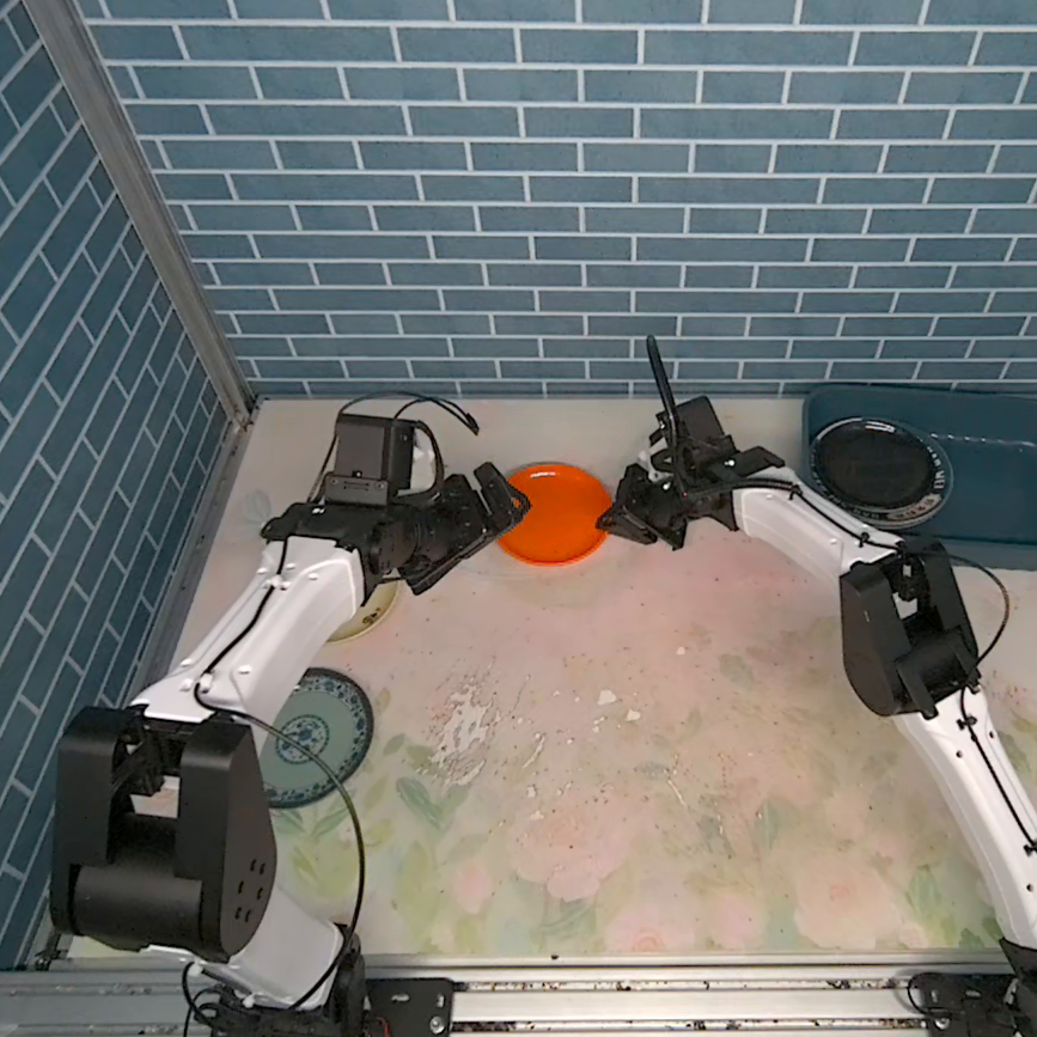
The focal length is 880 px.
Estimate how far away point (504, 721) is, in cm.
94.1
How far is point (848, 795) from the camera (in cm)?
89.1
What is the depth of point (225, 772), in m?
0.438
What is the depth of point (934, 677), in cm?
70.9
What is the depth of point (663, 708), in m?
0.950
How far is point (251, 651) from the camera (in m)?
0.515
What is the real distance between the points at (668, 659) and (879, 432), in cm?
42.9
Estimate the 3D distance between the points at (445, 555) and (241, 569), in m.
0.399
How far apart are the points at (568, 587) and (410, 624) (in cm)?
18.8
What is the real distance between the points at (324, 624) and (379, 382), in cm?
73.5
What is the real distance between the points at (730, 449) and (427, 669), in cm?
41.6
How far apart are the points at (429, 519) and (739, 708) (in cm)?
40.4
